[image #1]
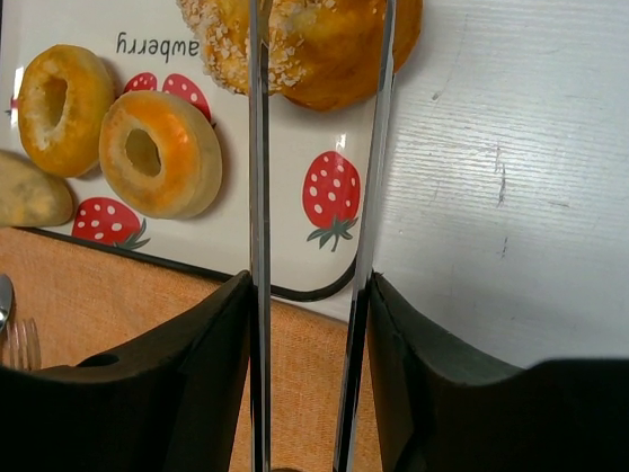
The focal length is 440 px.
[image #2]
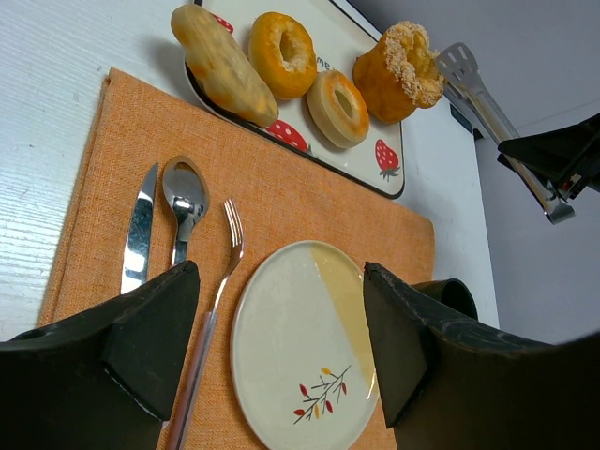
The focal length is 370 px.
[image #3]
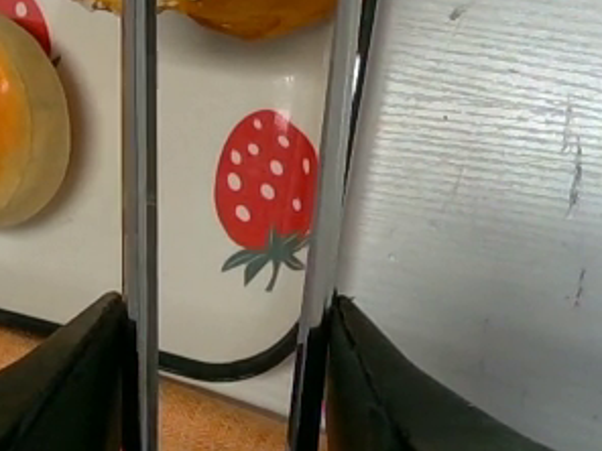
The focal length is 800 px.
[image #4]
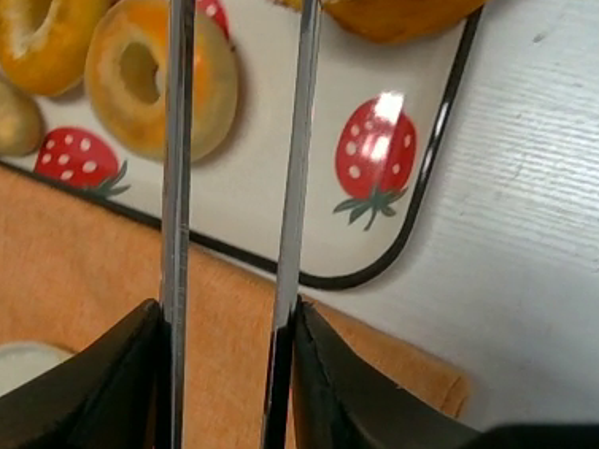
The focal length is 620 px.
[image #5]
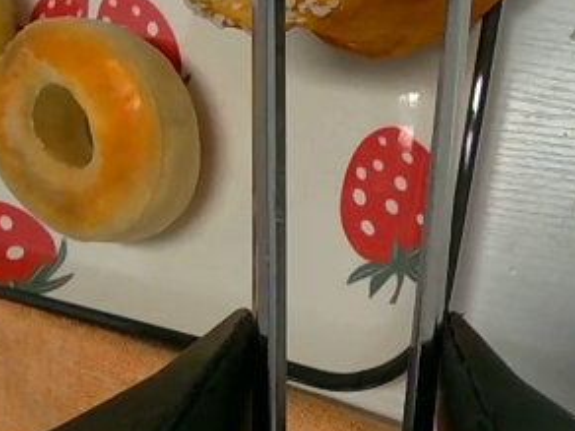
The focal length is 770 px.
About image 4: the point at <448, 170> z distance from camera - 30.2 cm
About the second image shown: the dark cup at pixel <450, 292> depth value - 44.2 cm
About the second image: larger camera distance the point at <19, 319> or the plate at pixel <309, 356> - The plate at pixel <309, 356>
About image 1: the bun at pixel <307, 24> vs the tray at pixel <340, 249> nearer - The bun
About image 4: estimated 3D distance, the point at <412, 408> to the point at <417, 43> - 25.1 cm
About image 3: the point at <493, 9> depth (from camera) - 27.0 cm
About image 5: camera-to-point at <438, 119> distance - 27.2 cm
